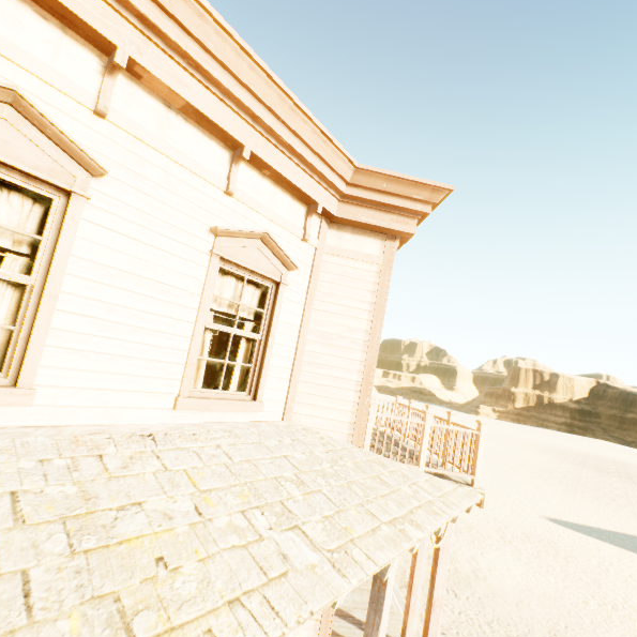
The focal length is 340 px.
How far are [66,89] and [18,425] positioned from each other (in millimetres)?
2796

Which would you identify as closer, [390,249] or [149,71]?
[149,71]

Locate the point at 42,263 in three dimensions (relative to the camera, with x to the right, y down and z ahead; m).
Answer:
(-2.31, -0.45, 2.85)

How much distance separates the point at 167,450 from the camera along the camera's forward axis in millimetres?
3209

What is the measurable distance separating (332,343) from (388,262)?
1603 mm

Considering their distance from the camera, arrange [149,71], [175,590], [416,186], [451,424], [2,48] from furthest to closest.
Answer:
[451,424] → [416,186] → [149,71] → [2,48] → [175,590]

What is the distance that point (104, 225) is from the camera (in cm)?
315

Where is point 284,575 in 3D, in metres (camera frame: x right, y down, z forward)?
(-0.24, 1.77, 2.31)

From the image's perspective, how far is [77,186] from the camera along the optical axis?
9.71 feet

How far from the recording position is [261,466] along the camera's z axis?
358cm

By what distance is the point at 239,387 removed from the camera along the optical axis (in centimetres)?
476

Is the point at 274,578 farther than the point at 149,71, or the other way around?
the point at 149,71

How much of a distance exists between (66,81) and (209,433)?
11.5 ft

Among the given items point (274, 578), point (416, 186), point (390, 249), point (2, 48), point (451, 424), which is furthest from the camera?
point (451, 424)

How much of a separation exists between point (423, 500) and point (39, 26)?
602 centimetres

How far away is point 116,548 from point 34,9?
4.00 meters

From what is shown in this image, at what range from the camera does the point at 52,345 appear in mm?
2891

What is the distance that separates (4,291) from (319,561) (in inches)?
131

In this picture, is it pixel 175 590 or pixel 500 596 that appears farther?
pixel 500 596

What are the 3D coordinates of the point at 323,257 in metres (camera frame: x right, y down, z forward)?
(0.08, -0.98, 5.54)

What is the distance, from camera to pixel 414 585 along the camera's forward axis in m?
5.76

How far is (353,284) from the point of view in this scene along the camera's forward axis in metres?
5.54

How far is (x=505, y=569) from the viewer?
10130 mm
